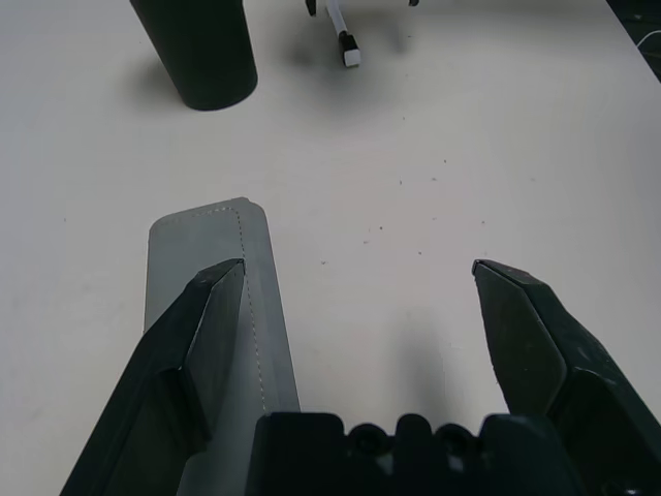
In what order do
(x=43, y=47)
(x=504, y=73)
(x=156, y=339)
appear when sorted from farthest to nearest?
(x=43, y=47) → (x=504, y=73) → (x=156, y=339)

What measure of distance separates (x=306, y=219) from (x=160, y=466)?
15.8 centimetres

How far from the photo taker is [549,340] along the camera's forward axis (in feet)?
0.268

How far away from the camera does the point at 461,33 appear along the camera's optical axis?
315 millimetres

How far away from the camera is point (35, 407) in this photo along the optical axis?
17.5 centimetres

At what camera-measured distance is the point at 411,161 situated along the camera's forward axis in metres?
0.237

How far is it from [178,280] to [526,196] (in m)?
0.178

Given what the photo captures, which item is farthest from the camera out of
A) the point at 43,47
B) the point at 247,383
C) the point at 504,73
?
the point at 43,47

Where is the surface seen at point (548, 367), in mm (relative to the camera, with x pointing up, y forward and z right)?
(-25, 82, 44)

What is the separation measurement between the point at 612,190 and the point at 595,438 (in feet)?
0.580

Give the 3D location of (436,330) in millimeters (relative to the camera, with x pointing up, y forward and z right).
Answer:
(-36, 174, 45)

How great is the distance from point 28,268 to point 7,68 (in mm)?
264

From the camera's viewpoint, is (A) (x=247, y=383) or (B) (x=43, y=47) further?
(B) (x=43, y=47)

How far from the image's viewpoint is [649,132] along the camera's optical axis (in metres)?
0.227

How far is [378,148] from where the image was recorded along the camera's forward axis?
0.248 meters

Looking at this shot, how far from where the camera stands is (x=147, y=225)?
0.233 meters

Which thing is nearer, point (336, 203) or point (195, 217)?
point (195, 217)

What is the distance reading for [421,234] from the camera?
20.5 cm

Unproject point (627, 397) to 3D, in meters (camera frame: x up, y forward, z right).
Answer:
(-0.026, 0.068, 0.051)

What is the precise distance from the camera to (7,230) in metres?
0.243

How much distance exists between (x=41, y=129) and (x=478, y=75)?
32.6cm

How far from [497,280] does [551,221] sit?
115mm

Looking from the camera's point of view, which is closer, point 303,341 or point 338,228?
point 303,341
